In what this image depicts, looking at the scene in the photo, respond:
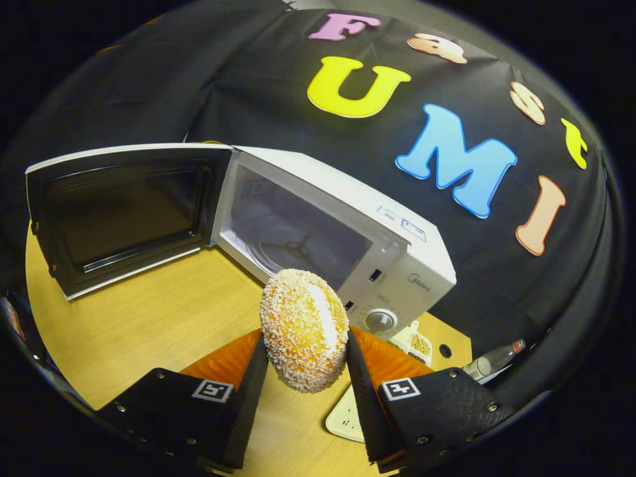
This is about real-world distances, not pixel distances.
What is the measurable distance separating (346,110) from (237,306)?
683mm

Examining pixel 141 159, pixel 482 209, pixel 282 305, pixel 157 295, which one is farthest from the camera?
pixel 482 209

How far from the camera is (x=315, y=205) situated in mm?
292

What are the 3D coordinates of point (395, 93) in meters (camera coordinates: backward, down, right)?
(-0.488, -0.526, 0.256)

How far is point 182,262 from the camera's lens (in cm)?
36.4

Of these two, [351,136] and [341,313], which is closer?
[341,313]

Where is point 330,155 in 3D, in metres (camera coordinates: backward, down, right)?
(-0.641, -0.307, 0.045)

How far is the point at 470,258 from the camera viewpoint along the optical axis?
56.6cm

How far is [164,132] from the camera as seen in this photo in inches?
22.63

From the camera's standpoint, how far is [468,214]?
1.776 feet

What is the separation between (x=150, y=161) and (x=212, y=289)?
0.274 m

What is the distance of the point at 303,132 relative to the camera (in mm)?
637

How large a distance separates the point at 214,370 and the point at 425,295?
244 millimetres

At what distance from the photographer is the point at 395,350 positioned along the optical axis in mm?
99

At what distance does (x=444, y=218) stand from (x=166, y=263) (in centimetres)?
75.1

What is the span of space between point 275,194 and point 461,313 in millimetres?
795

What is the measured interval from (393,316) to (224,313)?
271 mm

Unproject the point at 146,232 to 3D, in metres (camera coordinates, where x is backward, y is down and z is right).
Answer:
(-0.277, -0.013, -0.296)

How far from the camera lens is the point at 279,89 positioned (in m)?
0.579

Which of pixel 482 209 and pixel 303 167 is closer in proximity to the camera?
pixel 303 167

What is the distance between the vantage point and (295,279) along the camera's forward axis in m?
0.130

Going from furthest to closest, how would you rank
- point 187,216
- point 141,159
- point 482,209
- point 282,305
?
point 482,209
point 187,216
point 141,159
point 282,305

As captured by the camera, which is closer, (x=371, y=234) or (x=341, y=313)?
(x=341, y=313)
